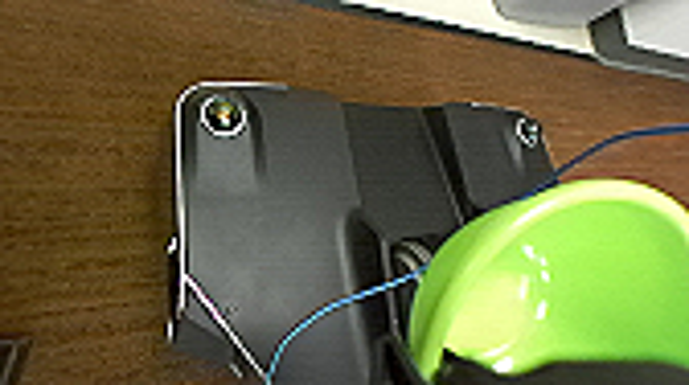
From the surface at (x=120, y=22) to the surface at (x=412, y=153) it is 582 mm.
The surface at (x=88, y=137) has a depth from the camera of 603 mm.
As far as I can tell, the surface at (x=120, y=22) is 683 mm from the camera.
